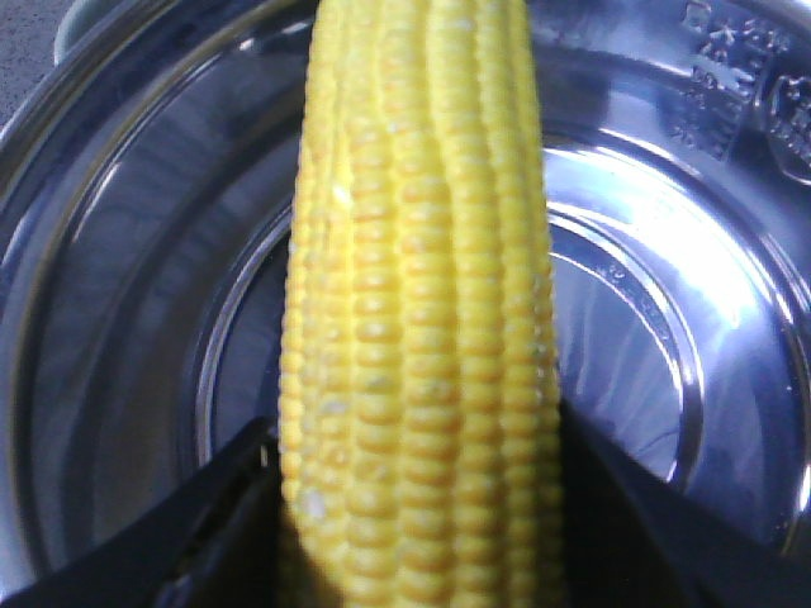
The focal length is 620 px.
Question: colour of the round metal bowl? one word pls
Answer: Silver

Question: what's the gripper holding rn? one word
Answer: Corn

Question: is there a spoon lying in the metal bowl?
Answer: No, there's no spoon in the bowl.

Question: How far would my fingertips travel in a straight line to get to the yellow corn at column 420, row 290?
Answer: 4.2 centimetres.

